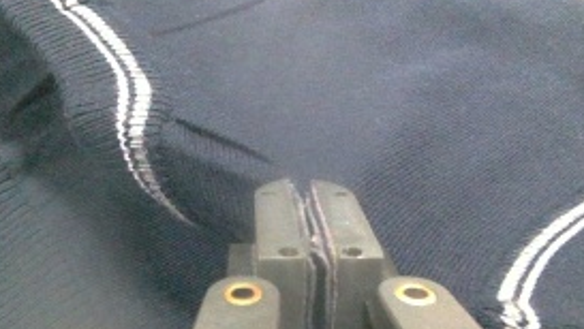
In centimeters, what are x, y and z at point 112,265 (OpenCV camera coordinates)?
(-5.7, 3.2, 14.2)

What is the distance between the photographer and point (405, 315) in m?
0.07

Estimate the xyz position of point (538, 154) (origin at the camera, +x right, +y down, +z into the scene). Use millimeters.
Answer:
(90, -3, 178)

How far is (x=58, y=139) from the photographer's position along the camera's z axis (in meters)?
0.18

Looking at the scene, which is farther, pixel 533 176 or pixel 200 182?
pixel 533 176

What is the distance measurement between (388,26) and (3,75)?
7.30 inches

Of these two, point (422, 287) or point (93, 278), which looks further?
point (93, 278)

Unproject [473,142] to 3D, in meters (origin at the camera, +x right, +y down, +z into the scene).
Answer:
(0.068, -0.008, 0.182)

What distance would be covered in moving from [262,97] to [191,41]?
54 mm

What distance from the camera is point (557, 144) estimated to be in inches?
7.17

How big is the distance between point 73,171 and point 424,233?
124 millimetres

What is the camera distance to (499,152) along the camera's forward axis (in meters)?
0.18

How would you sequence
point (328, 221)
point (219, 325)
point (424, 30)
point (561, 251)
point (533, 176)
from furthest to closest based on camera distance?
point (424, 30) → point (533, 176) → point (561, 251) → point (328, 221) → point (219, 325)

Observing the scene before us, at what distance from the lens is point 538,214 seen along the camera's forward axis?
0.14 metres

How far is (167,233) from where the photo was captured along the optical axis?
0.14 m

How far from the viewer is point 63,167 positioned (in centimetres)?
16.9

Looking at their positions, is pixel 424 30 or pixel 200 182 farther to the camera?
pixel 424 30

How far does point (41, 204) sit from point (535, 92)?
0.666 ft

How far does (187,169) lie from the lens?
0.13 m

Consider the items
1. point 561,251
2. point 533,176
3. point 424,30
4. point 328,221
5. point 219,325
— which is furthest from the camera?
point 424,30

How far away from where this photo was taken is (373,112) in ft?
0.65

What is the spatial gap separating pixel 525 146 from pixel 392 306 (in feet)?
0.45
